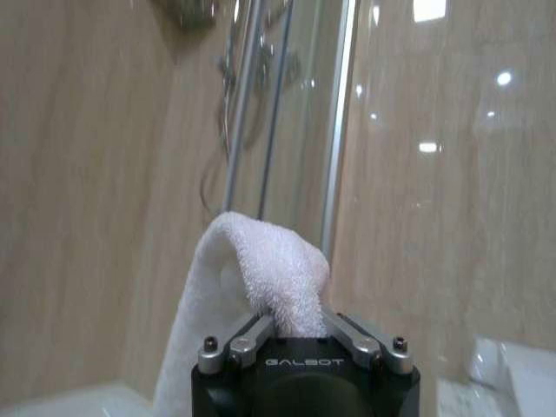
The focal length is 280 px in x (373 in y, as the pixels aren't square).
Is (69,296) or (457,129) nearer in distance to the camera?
(457,129)

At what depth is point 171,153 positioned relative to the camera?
4.248 feet

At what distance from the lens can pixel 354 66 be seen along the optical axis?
94.8 centimetres

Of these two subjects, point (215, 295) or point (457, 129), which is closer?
point (215, 295)

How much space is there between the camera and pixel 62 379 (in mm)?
1012

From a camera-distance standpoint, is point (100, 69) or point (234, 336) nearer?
point (234, 336)

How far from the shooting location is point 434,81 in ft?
2.639

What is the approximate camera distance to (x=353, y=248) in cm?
83.8

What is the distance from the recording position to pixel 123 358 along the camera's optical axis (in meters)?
1.193

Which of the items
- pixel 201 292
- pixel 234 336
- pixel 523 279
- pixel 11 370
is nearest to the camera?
pixel 234 336

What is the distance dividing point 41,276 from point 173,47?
3.006ft

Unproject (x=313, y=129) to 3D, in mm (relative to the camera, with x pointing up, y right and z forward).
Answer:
(226, 111, 1019)

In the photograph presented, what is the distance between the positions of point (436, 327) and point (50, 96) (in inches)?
51.22

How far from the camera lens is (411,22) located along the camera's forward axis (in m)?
0.881

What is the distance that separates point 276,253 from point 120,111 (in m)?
1.217

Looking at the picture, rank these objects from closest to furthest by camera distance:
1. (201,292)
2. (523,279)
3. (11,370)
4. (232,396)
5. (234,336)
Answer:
1. (232,396)
2. (234,336)
3. (201,292)
4. (523,279)
5. (11,370)

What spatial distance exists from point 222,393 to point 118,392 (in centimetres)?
128.2

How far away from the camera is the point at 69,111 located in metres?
1.000

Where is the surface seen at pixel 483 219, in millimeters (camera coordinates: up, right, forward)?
(-11, 493, 693)

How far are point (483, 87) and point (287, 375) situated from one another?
0.868m

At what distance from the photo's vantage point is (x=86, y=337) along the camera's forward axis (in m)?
1.071

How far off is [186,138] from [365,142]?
2.626 feet

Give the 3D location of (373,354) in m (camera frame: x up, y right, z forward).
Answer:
(-0.048, 0.041, 0.127)
